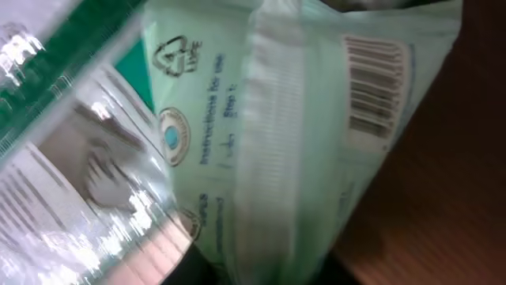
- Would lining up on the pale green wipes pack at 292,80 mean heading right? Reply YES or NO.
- YES
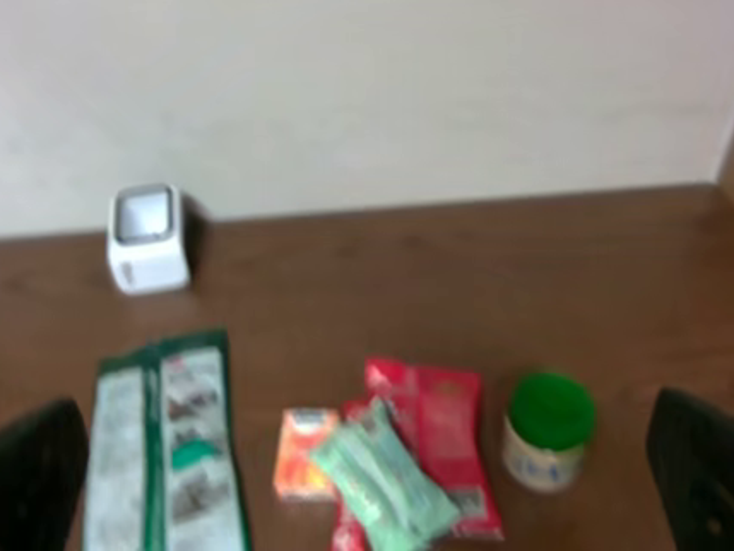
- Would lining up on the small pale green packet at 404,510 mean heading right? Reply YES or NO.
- YES
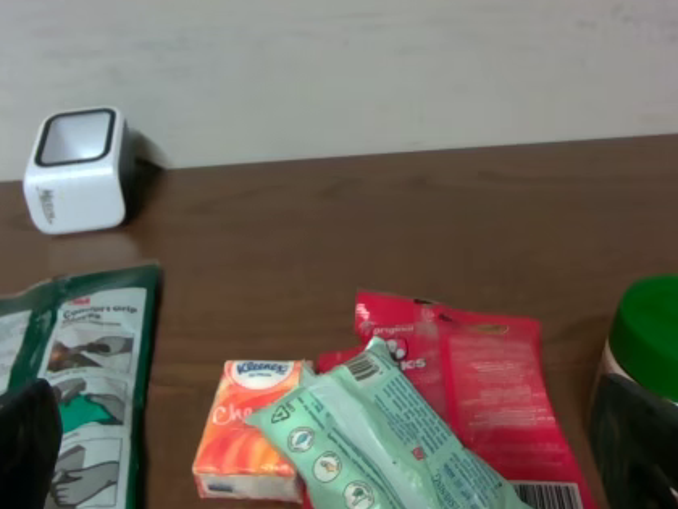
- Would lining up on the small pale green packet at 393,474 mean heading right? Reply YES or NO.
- YES
